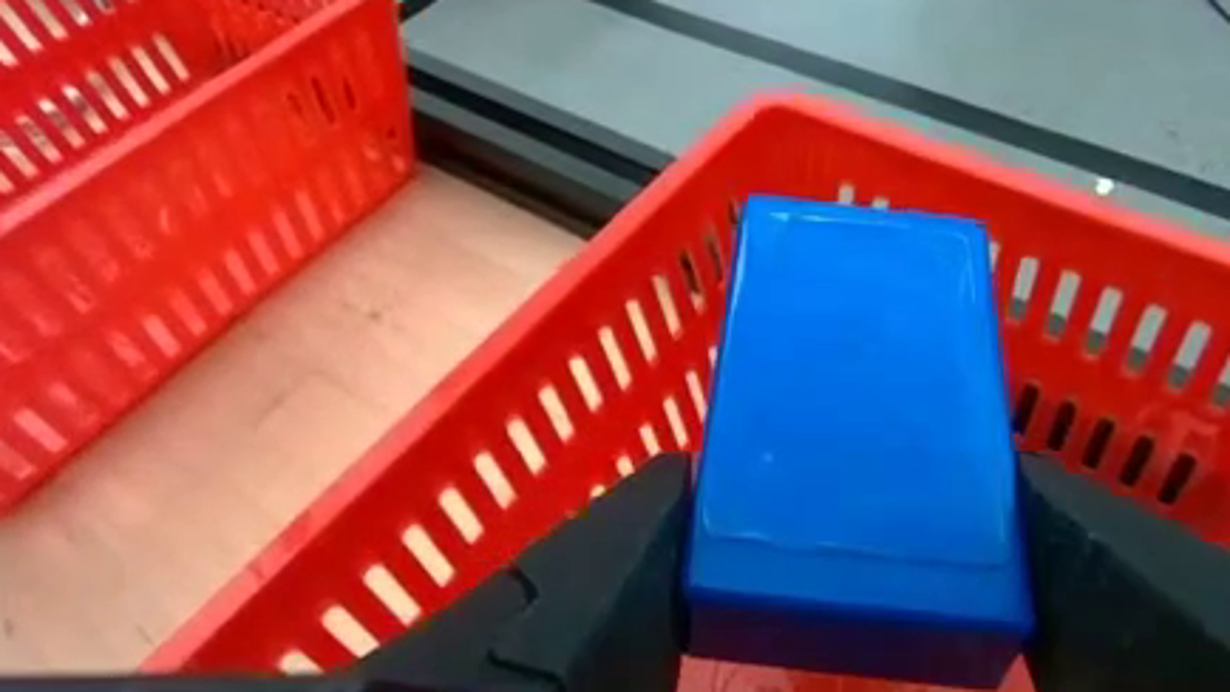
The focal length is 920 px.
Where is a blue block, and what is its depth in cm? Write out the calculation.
Position in the image: (857, 554)
Edges: (707, 425), (1014, 457)
Span in pixels = sqrt((1014 - 707)^2 + (457 - 425)^2) = 309 px
Real span ≈ 3.2 cm
Depth = focal length * real span / span in pixels = 920 * 3.2 / 309 = 9.5 cm
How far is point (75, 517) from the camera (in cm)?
18.0
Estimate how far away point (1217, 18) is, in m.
1.78
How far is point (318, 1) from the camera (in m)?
0.23
